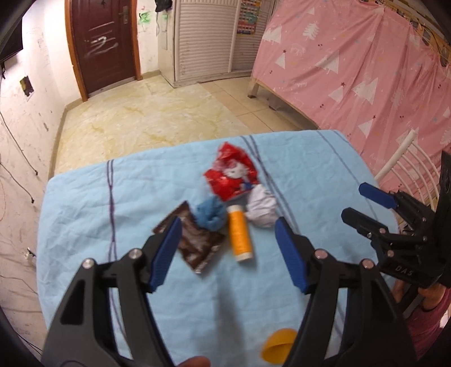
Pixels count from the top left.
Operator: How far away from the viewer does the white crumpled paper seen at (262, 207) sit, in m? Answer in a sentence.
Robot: The white crumpled paper seen at (262, 207) has a depth from the camera of 0.17m.
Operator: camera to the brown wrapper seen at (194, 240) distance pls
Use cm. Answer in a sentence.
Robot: Measured from the camera, the brown wrapper seen at (194, 240) is 15cm away.
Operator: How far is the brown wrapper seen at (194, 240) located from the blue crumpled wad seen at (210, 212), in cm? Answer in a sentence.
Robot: Going straight from the brown wrapper seen at (194, 240) to the blue crumpled wad seen at (210, 212) covers 3cm.
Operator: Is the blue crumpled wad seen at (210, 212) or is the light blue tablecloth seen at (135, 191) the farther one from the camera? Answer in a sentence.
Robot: Comparing how far the blue crumpled wad seen at (210, 212) and the light blue tablecloth seen at (135, 191) are from the camera, the farther is the light blue tablecloth.
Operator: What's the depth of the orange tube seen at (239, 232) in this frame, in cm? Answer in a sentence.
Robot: Seen from the camera, the orange tube seen at (239, 232) lies at a depth of 16cm.
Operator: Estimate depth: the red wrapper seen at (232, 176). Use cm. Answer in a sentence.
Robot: Measured from the camera, the red wrapper seen at (232, 176) is 18cm away.
